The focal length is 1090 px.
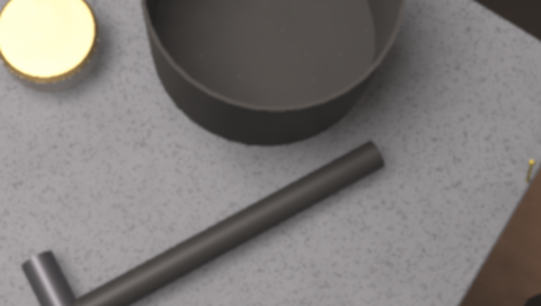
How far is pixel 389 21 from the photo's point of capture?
2.825ft

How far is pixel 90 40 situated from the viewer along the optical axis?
0.878 m

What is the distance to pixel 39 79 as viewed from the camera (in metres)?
0.870

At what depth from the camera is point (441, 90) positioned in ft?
3.031

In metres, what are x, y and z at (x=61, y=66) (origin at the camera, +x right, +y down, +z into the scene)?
(-0.167, -0.069, 0.871)

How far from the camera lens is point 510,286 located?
5.537ft

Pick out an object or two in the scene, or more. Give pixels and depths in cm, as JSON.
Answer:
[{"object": "hammer", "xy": [176, 262], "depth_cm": 84.8}, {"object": "can", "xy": [47, 38], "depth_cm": 87.6}]

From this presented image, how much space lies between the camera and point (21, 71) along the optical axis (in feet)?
2.850

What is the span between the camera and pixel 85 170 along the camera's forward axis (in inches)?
34.94

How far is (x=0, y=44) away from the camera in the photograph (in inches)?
34.35
